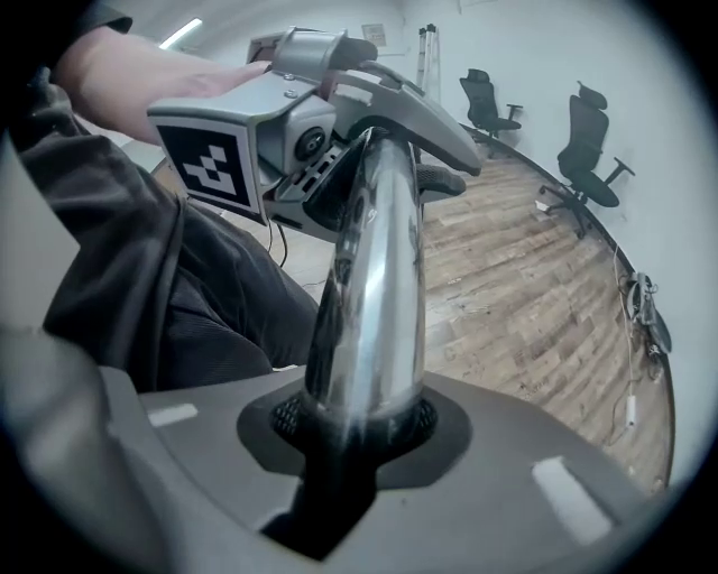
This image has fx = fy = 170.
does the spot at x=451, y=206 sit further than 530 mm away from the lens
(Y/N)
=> Y
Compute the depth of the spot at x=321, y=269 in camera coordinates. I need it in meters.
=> 1.084 m.
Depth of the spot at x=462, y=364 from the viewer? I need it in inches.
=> Roughly 26.3 in from the viewpoint.
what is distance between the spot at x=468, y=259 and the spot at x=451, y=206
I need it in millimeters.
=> Straight line: 502 mm.
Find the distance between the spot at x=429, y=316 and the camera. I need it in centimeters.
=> Roughly 81.1 cm from the viewpoint.
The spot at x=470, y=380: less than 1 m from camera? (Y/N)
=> Y
